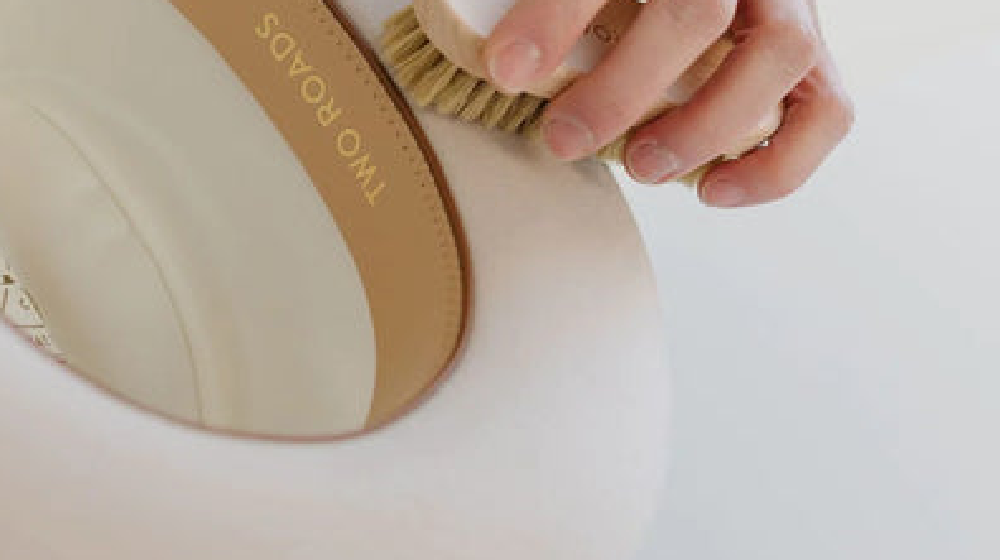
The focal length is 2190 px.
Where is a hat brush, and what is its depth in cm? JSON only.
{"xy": [473, 16], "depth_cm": 51.0}
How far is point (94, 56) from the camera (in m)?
0.598
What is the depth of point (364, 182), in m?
0.558
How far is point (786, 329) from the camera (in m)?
0.800
